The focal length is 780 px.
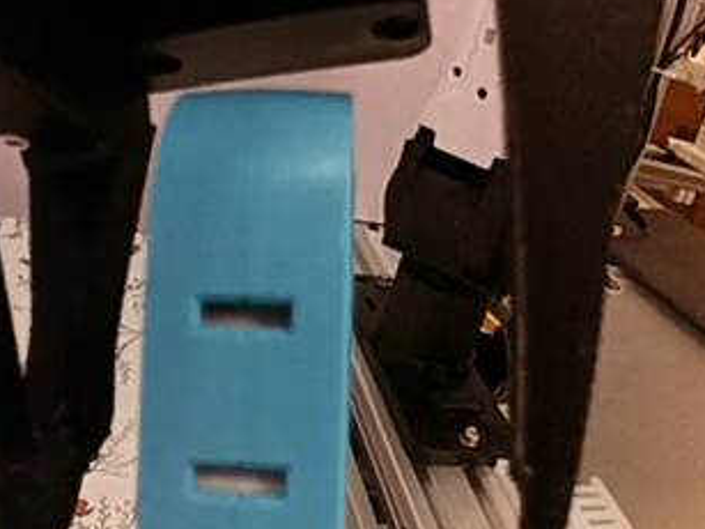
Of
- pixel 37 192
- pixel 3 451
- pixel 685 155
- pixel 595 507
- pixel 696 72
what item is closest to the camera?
pixel 3 451

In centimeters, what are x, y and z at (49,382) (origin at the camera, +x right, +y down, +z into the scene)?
(-4.2, 1.7, 10.2)

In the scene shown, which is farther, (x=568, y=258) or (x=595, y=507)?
(x=595, y=507)

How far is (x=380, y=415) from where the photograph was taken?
444mm

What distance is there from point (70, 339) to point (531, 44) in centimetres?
7.6

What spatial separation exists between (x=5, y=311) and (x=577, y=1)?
0.072 meters

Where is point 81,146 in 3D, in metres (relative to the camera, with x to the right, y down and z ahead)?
(-0.043, -0.019, 0.119)

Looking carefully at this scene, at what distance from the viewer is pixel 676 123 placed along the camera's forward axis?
135.5 cm

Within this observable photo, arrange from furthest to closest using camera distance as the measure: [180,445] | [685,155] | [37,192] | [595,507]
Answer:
[685,155]
[595,507]
[37,192]
[180,445]

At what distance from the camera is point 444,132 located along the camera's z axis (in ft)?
1.361

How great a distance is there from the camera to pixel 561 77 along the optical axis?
6.5 cm

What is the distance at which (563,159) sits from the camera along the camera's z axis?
0.066 m

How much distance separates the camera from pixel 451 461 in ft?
1.372

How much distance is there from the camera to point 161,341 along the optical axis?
59mm

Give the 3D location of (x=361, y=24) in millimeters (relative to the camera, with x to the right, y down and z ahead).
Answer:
(2, -36, 116)

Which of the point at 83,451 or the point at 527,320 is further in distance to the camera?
the point at 83,451

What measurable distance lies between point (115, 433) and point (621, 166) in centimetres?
34.9

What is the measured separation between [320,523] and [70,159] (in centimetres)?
8.6

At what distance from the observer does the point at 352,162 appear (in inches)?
2.43

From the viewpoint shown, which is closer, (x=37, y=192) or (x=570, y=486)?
(x=570, y=486)

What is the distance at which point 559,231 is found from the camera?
0.067 m

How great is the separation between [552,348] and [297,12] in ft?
0.221

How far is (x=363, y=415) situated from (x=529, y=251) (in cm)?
39.0
